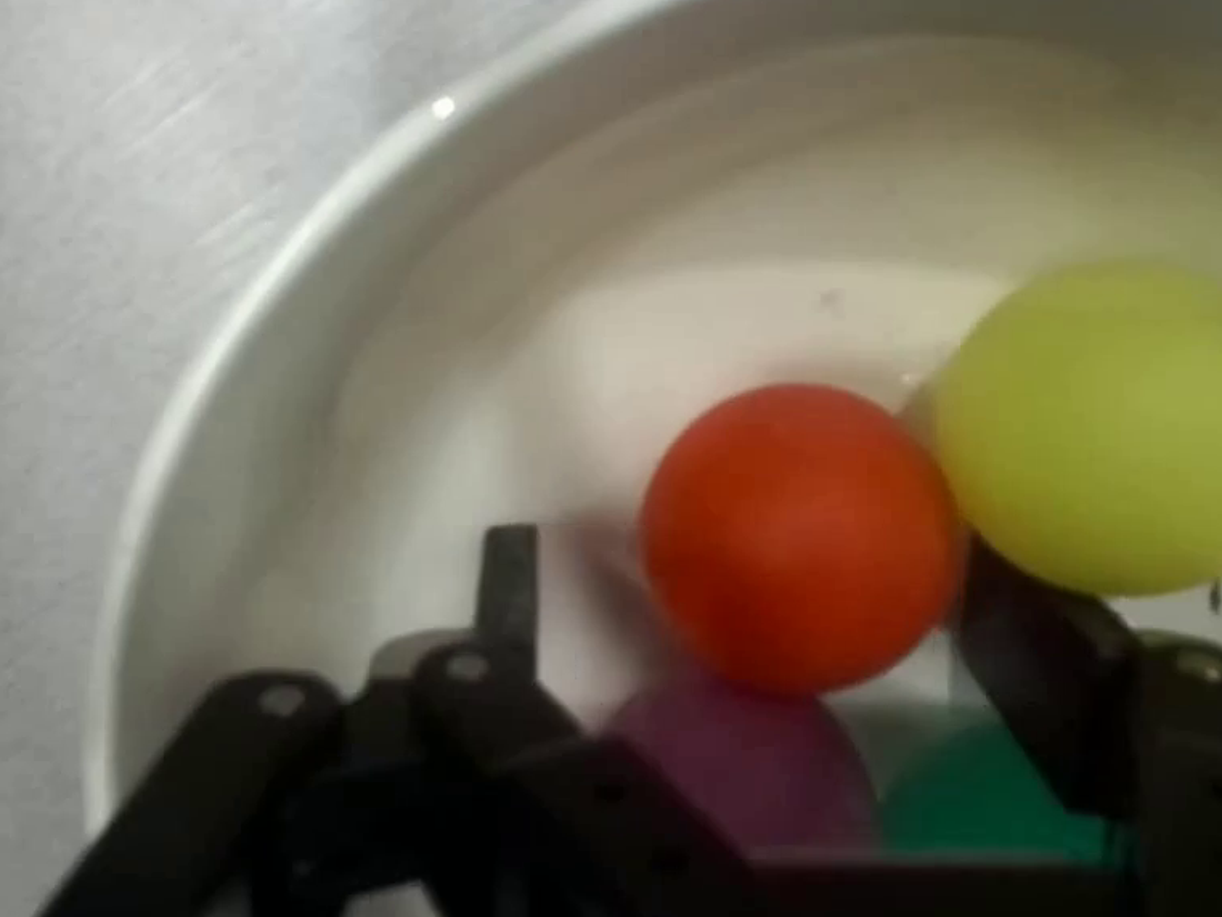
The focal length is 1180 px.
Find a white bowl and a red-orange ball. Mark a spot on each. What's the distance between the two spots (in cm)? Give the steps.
White bowl: at (954, 87), depth ≈ 15.4 cm
Red-orange ball: at (798, 521), depth ≈ 14.3 cm
Gap in the image plane ≈ 6.1 cm
Depth gap = 15.4 − 14.3 = 1.1 cm
Total distance = √(gap in the image plane² + depth gap²) = √(6.1² + 1.1²) = 6.2 cm
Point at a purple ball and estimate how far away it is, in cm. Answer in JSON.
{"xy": [755, 753], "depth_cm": 15.1}
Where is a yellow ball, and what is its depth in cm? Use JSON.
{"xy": [1126, 384], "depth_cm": 13.6}
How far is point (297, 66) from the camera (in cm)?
17.7
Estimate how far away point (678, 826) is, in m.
0.091
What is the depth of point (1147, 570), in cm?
13.6
